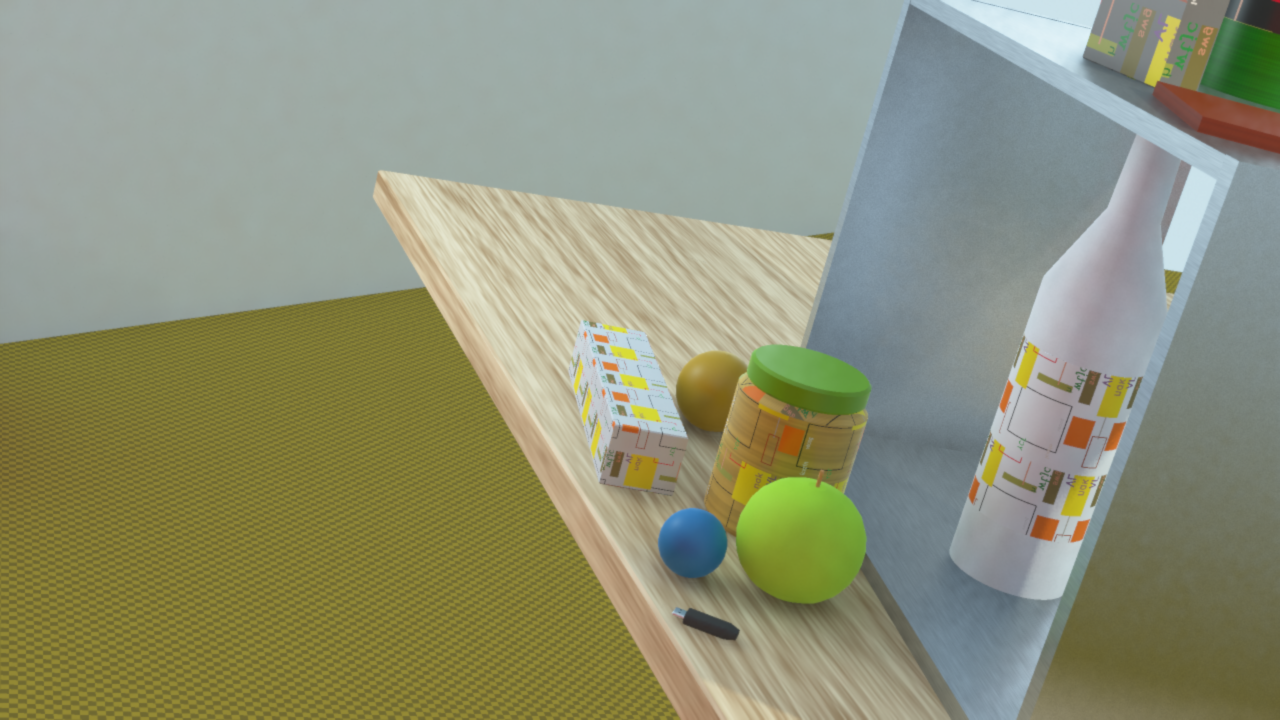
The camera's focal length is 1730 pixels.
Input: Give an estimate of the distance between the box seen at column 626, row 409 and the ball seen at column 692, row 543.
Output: 15.4 centimeters
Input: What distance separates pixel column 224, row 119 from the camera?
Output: 359.9 centimeters
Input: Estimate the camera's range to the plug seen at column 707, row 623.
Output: 93.4 centimeters
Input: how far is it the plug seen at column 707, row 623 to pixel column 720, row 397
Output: 28.1 centimeters
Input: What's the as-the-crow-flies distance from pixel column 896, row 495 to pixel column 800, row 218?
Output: 463.4 centimeters
